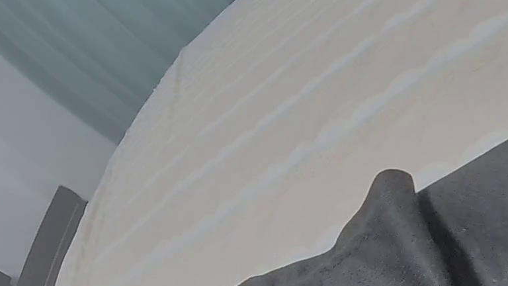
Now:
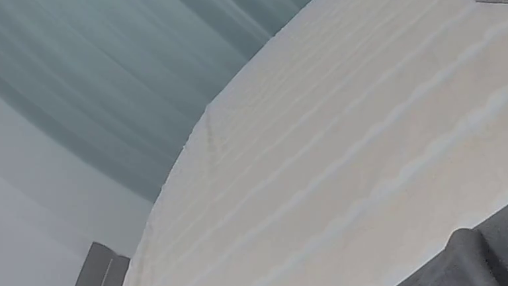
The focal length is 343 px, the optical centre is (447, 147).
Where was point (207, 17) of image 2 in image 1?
out of view
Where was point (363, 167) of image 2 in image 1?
[316, 105]
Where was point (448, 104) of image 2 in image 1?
[425, 34]
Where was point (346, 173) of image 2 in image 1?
[297, 112]
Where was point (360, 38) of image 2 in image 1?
out of view
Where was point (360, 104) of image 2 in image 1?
[327, 38]
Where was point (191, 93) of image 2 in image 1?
[170, 35]
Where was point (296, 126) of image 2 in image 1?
[258, 63]
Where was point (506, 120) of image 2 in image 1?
[494, 53]
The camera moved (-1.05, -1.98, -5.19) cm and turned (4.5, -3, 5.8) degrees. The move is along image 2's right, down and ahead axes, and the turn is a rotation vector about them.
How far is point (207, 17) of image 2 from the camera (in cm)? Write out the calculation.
Same point in image 1: out of view, so can't triangulate
Estimated depth ≈ 131.9 cm
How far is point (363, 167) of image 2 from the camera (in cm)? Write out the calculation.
Same point in image 1: (316, 105)
Lens distortion: too large to triangulate
Estimated depth ≈ 29.5 cm
